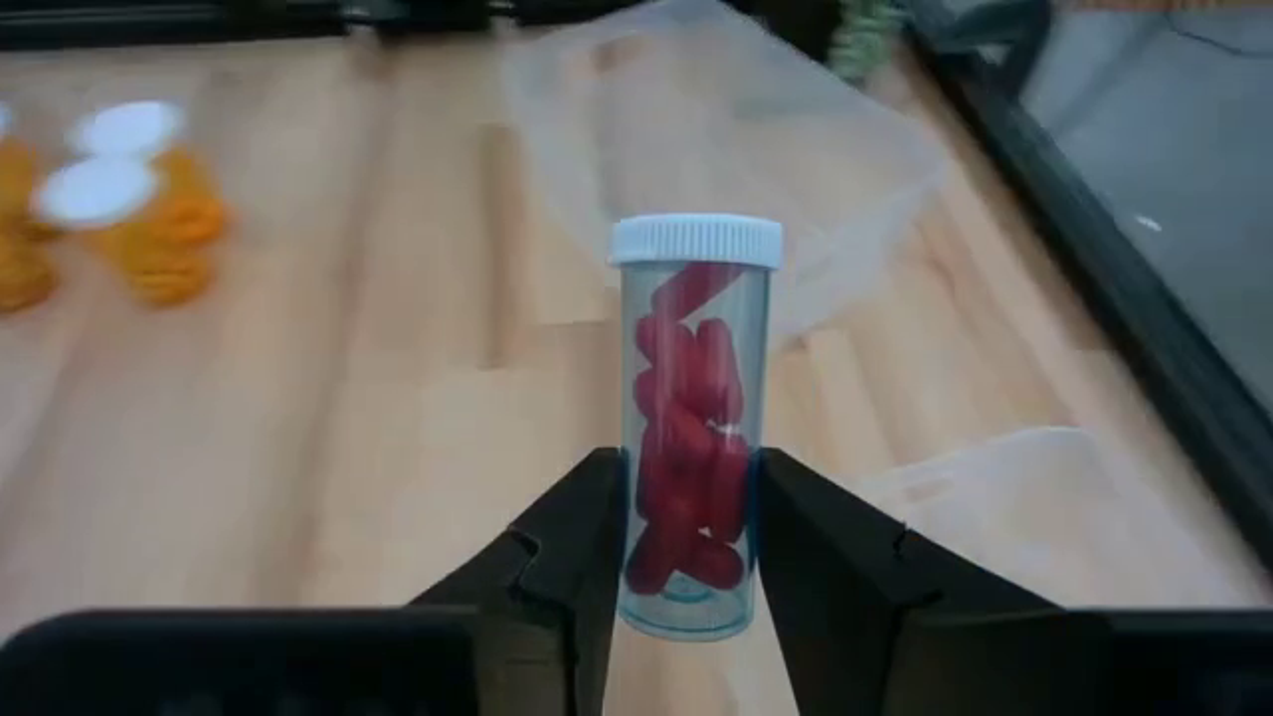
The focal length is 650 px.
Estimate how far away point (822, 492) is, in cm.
8.7
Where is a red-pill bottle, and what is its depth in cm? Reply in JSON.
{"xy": [697, 259], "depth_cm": 9.5}
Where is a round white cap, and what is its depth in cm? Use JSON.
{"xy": [130, 130], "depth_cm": 32.2}
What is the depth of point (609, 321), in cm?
33.7
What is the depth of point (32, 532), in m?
0.269
